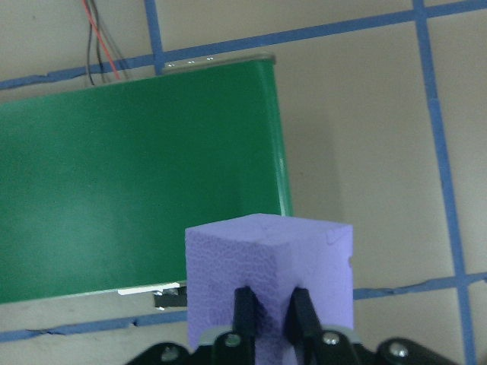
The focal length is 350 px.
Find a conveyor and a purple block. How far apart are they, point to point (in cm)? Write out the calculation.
Conveyor: pixel (137, 182), depth ≈ 26.7 cm
Purple block: pixel (270, 281), depth ≈ 14.0 cm
Gap across the image ≈ 10.0 cm
Depth gap = 26.7 - 14.0 = 12.7 cm
Total distance = √(gap across the image² + depth gap²) = √(10.0² + 12.7²) = 16.2 cm
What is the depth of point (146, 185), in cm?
26.6
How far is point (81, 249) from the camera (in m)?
0.270
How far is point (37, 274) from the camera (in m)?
0.271
